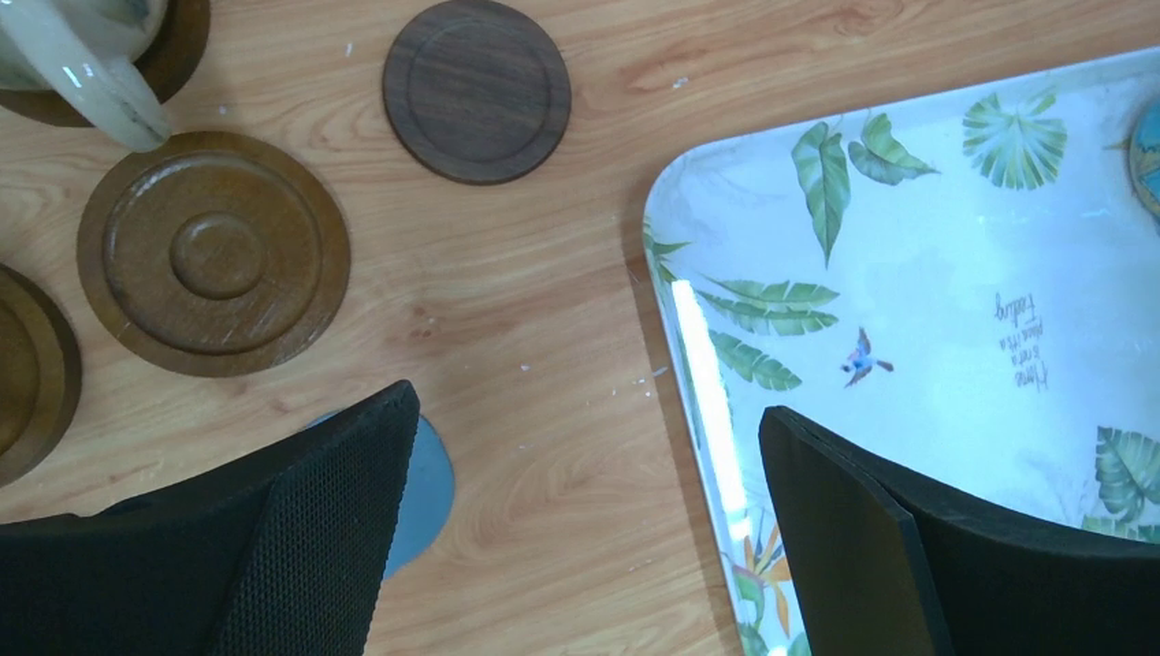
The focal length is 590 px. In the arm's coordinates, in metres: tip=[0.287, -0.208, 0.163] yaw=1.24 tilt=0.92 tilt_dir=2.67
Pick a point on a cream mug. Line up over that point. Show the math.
Cream mug: at (74, 41)
Where the gripper would land: (535, 381)
Error right in the picture ≈ -0.157 m
Error up in the picture ≈ 0.108 m
Picture right, in the arm's axes = (cos(yaw), sin(yaw)) = (cos(1.24), sin(1.24)) = (0.325, 0.946)
Picture up, in the arm's axes = (-sin(yaw), cos(yaw)) = (-0.946, 0.325)
Move = error right × picture right + error up × picture up = -0.157 × (0.325, 0.946) + 0.108 × (-0.946, 0.325) = (-0.153, -0.113) m
New position = tip + move = (0.287, -0.208) + (-0.153, -0.113) = (0.134, -0.321) m
Length of the move = √((-0.153)² + (-0.113)²) = 0.190 m
Lined up before the move (within 0.02 m)? 0.190 ≥ 0.02, so no
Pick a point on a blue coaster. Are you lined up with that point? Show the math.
Blue coaster: at (428, 492)
Where the gripper would land: (535, 381)
Error right in the picture ≈ -0.051 m
Error up in the picture ≈ -0.055 m
Picture right, in the arm's axes = (cos(yaw), sin(yaw)) = (cos(1.24), sin(1.24)) = (0.325, 0.946)
Picture up, in the arm's axes = (-sin(yaw), cos(yaw)) = (-0.946, 0.325)
Move = error right × picture right + error up × picture up = -0.051 × (0.325, 0.946) + (-0.055) × (-0.946, 0.325) = (0.035, -0.066) m
New position = tip + move = (0.287, -0.208) + (0.035, -0.066) = (0.322, -0.274) m
Length of the move = √(0.035² + (-0.066)²) = 0.075 m
Lined up (within 0.02 m)? 0.075 ≥ 0.02, so no
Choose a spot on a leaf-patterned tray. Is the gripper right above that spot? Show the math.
Leaf-patterned tray: at (904, 246)
Where the gripper would land: (535, 381)
Error right in the picture ≈ 0.203 m
Error up in the picture ≈ 0.077 m
Picture right, in the arm's axes = (cos(yaw), sin(yaw)) = (cos(1.24), sin(1.24)) = (0.325, 0.946)
Picture up, in the arm's axes = (-sin(yaw), cos(yaw)) = (-0.946, 0.325)
Move = error right × picture right + error up × picture up = 0.203 × (0.325, 0.946) + 0.077 × (-0.946, 0.325) = (-0.007, 0.217) m
New position = tip + move = (0.287, -0.208) + (-0.007, 0.217) = (0.280, 0.009) m
Length of the move = √((-0.007)² + 0.217²) = 0.217 m
Lined up (within 0.02 m)? 0.217 ≥ 0.02, so no
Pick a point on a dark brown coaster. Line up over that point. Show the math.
Dark brown coaster: at (476, 89)
Where the gripper would land: (535, 381)
Error right in the picture ≈ -0.033 m
Error up in the picture ≈ 0.140 m
Picture right, in the arm's axes = (cos(yaw), sin(yaw)) = (cos(1.24), sin(1.24)) = (0.325, 0.946)
Picture up, in the arm's axes = (-sin(yaw), cos(yaw)) = (-0.946, 0.325)
Move = error right × picture right + error up × picture up = -0.033 × (0.325, 0.946) + 0.140 × (-0.946, 0.325) = (-0.143, 0.014) m
New position = tip + move = (0.287, -0.208) + (-0.143, 0.014) = (0.144, -0.194) m
Length of the move = √((-0.143)² + 0.014²) = 0.144 m
Lined up before the move (within 0.02 m)? 0.144 ≥ 0.02, so no
